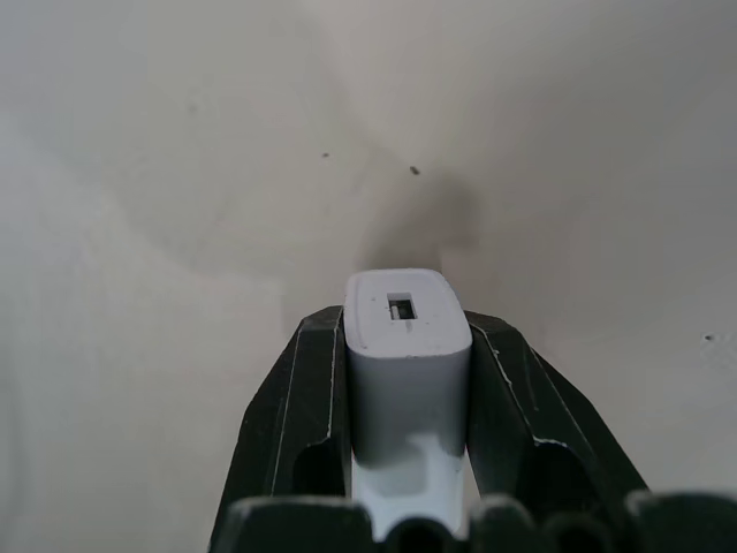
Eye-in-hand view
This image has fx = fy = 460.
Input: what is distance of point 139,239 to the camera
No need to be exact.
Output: 12 centimetres
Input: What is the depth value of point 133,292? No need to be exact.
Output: 13 centimetres
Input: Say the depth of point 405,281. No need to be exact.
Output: 9 centimetres
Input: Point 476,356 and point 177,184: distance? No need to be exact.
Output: 8 centimetres
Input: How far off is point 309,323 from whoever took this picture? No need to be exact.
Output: 8 centimetres
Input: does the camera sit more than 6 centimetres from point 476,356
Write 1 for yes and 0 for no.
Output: 1
